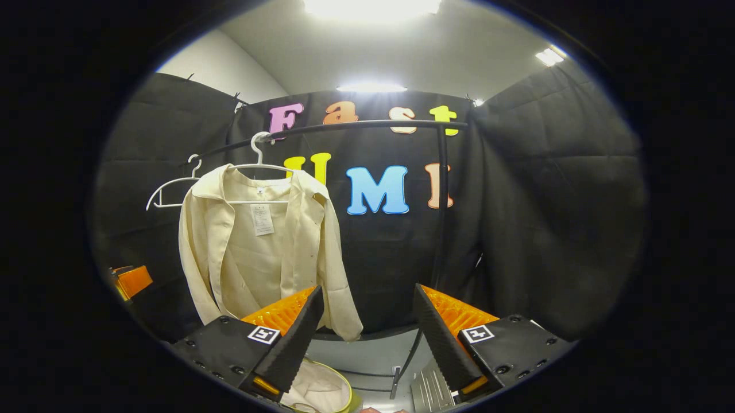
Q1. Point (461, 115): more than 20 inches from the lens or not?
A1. Yes.

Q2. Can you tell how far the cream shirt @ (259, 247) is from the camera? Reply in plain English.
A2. The depth is 14.7 inches.

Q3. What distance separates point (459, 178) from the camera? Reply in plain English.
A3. That's 41.7 inches.

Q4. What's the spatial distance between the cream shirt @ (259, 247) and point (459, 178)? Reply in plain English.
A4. Around 44.6 inches, point to point.

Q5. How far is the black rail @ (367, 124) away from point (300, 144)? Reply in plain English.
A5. About 32.3 inches.

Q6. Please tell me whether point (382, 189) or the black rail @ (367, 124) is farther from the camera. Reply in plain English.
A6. Point (382, 189) is more distant.

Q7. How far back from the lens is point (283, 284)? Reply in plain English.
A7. Maybe 15.5 inches.

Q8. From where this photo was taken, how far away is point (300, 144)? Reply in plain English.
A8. Roughly 39.0 inches from the viewpoint.

